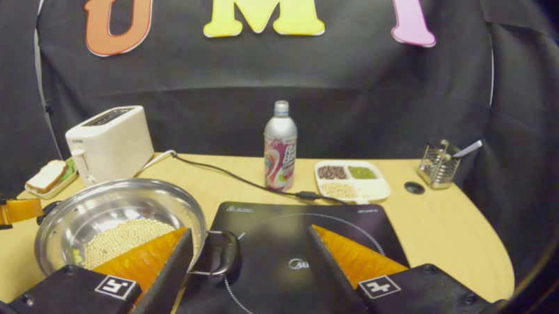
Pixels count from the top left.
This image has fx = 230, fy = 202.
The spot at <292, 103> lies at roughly 67 cm from the camera.
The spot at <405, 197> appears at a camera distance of 45 cm.
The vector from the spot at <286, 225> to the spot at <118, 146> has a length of 39 cm.
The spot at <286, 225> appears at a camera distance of 32 cm.
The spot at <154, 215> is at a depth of 33 cm.
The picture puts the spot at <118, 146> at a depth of 40 cm.
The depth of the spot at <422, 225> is 36 cm.
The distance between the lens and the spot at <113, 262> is 8 cm.
